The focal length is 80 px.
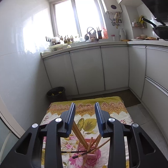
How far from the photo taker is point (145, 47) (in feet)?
1.805

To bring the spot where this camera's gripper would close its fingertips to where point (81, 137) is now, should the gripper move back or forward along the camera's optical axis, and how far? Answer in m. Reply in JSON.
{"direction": "forward", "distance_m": 0.129}

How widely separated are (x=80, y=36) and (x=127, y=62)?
1.059m

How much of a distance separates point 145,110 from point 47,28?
2.038 m

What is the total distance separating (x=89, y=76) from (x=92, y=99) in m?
0.507

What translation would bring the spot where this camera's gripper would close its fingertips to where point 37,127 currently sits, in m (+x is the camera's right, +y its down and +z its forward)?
(-0.047, 0.001, -0.072)

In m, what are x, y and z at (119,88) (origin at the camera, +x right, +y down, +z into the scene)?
(0.570, 0.071, 1.180)

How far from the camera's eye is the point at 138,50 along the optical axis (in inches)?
26.59

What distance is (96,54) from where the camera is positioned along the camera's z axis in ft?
3.148

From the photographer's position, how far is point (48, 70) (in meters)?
1.052

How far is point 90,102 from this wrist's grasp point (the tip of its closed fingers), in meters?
0.503

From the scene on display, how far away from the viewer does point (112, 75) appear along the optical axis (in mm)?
1074

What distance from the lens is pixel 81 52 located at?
0.955m

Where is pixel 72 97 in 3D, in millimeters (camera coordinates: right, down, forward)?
(-189, 220, 1236)

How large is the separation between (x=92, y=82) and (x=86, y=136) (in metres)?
0.828

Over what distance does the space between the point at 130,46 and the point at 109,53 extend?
0.320 meters

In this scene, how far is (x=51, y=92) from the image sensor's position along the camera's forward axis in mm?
1054

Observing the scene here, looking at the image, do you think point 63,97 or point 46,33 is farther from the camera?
point 46,33

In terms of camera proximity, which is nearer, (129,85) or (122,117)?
(122,117)

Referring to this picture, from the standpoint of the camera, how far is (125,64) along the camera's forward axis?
0.998 meters

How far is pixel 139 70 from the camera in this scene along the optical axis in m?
0.759

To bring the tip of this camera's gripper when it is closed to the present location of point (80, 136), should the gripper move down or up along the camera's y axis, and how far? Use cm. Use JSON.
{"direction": "down", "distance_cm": 16.2}

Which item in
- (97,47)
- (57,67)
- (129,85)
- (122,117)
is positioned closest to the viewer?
(122,117)

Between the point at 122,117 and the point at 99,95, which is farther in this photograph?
the point at 99,95

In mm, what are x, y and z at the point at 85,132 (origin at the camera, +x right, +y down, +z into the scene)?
(4, 273, 386)

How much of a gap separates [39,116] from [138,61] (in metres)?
1.284

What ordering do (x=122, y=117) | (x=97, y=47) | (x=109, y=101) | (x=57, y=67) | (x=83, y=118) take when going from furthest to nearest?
(x=57, y=67)
(x=97, y=47)
(x=109, y=101)
(x=83, y=118)
(x=122, y=117)
